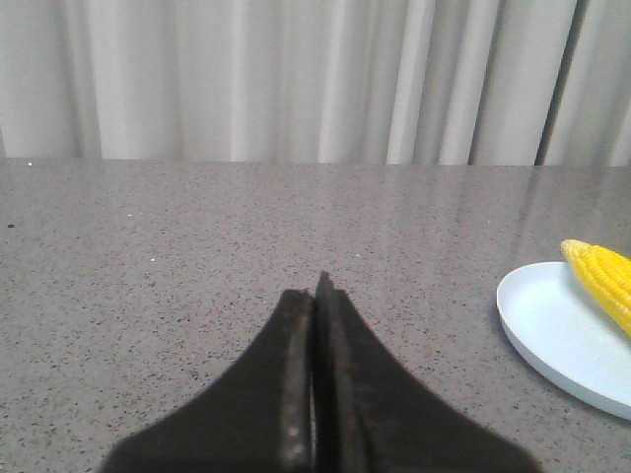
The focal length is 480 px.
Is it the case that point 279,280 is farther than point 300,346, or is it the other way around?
point 279,280

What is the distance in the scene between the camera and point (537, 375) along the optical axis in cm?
35.0

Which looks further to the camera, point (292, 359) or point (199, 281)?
point (199, 281)

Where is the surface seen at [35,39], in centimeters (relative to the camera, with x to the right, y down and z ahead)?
(-35.8, -22.3, 62.2)

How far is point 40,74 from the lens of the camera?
64.1 cm

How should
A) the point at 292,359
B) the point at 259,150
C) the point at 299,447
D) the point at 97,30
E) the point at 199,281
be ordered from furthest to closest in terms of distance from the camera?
the point at 259,150
the point at 97,30
the point at 199,281
the point at 292,359
the point at 299,447

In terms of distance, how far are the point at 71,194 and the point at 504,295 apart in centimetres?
48.9

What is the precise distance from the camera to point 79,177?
626 mm

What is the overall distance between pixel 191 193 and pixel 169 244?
12.9cm

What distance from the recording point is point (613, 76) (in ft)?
2.440

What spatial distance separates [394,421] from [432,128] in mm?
720

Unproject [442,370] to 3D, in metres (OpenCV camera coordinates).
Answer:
(0.091, 0.112, 0.350)

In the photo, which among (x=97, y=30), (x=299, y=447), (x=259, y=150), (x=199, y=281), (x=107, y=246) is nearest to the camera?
(x=299, y=447)

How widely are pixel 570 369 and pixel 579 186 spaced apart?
0.432 m

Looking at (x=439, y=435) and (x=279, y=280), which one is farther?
(x=279, y=280)

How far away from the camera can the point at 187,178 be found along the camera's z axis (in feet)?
2.118

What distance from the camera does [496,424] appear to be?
1.015 feet

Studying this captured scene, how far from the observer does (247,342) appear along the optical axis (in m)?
0.362

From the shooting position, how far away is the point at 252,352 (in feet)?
0.286

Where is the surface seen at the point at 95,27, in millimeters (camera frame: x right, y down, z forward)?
(-280, -238, 618)

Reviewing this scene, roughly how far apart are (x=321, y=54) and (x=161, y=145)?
0.263m

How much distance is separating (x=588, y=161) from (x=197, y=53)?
25.48 inches

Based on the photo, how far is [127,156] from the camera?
0.689 m
